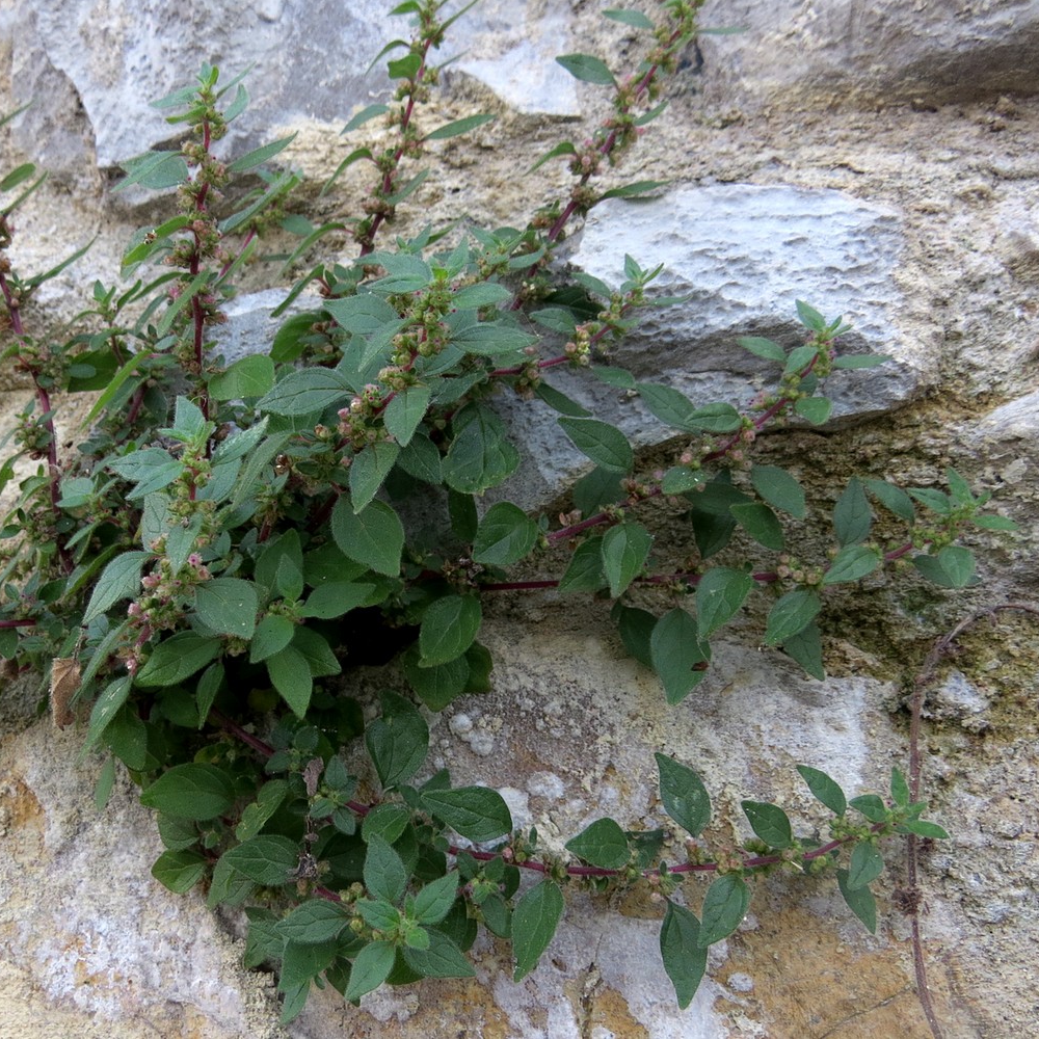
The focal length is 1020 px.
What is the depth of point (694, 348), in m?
0.398
